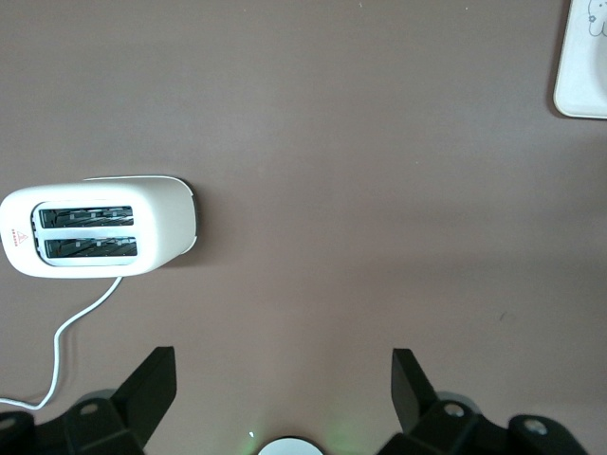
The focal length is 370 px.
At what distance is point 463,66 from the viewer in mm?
579

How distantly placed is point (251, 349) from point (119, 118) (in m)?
0.460

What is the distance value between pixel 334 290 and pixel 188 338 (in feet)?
0.929

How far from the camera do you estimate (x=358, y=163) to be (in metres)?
0.609

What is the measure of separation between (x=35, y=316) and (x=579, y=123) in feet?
3.293

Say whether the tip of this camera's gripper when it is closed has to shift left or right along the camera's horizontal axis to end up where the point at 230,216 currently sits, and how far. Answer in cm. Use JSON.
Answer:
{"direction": "left", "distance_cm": 11.9}

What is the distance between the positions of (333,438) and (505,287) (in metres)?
0.424

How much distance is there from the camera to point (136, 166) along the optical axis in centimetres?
62.0

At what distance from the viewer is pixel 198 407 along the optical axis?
696 mm

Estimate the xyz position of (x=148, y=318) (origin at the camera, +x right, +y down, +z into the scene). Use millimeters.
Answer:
(-289, 160, 669)

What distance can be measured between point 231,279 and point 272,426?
299 millimetres

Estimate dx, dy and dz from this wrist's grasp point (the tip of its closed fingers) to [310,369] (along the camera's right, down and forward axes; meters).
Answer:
(0.018, 0.191, 0.511)

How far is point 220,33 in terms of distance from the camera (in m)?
0.580

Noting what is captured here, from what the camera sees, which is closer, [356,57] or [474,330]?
[356,57]

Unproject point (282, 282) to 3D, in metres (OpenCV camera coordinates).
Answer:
(-0.043, 0.091, 0.649)

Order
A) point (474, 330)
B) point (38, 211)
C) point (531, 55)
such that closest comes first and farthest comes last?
point (38, 211), point (531, 55), point (474, 330)

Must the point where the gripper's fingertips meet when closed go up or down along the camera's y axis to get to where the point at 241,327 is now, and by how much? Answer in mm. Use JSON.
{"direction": "down", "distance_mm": 112}

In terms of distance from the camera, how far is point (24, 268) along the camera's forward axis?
1.649 feet

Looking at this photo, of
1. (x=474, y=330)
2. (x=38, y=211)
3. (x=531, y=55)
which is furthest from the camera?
(x=474, y=330)

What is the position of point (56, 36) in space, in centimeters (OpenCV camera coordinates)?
(-40.4, -31.5, 58.9)

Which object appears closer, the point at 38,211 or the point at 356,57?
the point at 38,211

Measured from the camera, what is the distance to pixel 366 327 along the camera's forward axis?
2.160 feet

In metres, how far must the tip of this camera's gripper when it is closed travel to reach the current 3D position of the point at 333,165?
0.482

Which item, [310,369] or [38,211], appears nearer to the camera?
[38,211]

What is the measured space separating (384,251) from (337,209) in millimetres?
111

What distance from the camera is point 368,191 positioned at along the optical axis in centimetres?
61.6

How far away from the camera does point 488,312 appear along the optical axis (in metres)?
0.646
